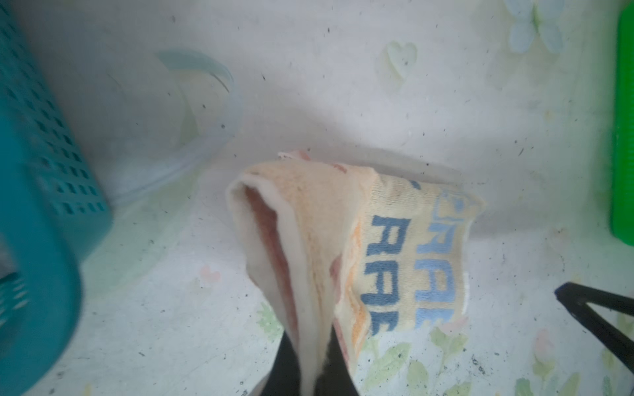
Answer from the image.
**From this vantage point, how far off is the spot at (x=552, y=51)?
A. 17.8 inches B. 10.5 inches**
B.

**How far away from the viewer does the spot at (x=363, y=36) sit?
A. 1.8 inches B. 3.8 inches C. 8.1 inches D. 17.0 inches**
C.

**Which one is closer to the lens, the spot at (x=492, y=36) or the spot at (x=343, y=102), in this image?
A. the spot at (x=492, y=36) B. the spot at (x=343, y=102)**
B.

